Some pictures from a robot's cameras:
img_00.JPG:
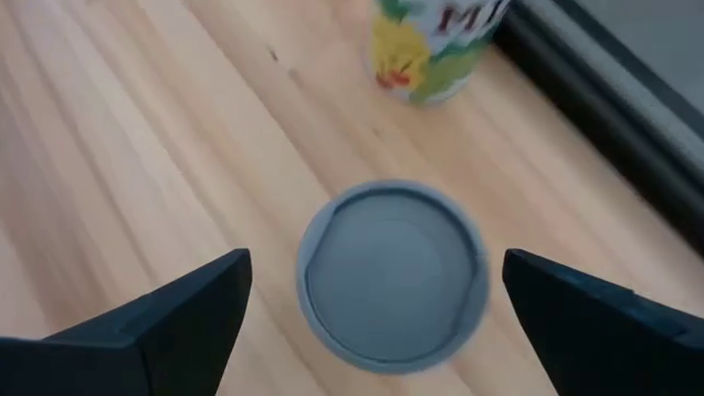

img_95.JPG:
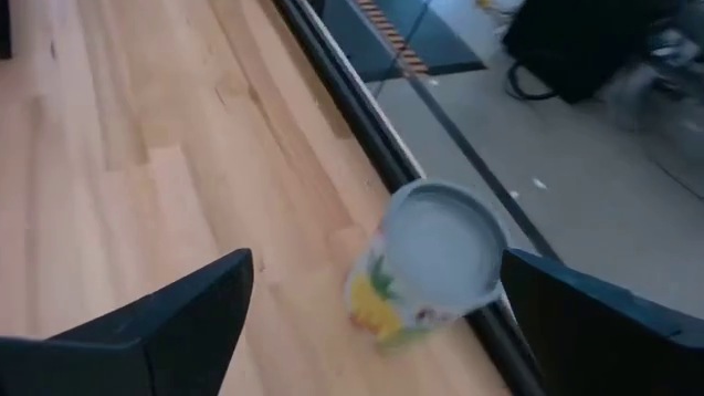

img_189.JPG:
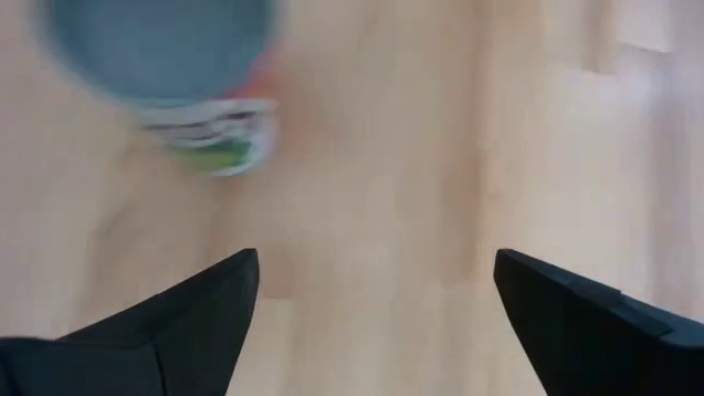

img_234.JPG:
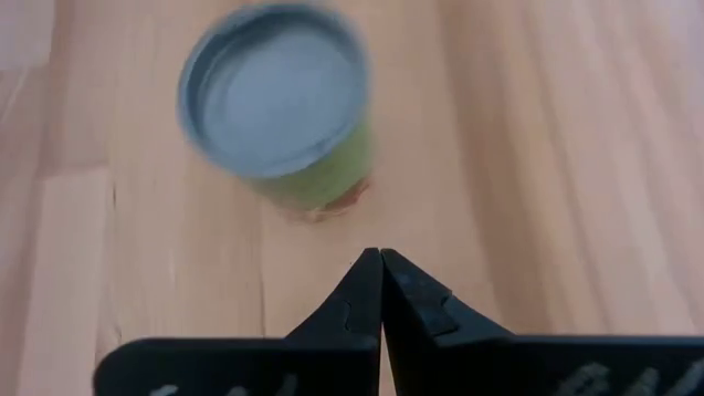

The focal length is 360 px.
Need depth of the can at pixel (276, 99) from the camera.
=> 11.7 cm
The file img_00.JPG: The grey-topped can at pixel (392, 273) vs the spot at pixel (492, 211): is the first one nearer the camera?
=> yep
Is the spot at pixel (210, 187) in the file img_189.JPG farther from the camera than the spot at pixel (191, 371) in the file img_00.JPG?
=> yep
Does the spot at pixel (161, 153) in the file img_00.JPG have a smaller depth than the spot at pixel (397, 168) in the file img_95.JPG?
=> yep
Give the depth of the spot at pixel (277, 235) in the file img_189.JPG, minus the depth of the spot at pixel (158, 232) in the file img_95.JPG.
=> -4.7 cm
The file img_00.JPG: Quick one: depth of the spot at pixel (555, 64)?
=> 20.5 cm
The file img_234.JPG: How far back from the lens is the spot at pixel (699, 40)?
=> 19.9 cm
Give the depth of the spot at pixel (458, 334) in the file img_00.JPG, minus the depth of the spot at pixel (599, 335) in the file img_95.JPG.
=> 5.5 cm
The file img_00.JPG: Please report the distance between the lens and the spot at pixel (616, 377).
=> 6.9 cm
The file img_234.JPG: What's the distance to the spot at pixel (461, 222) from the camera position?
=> 18.8 cm
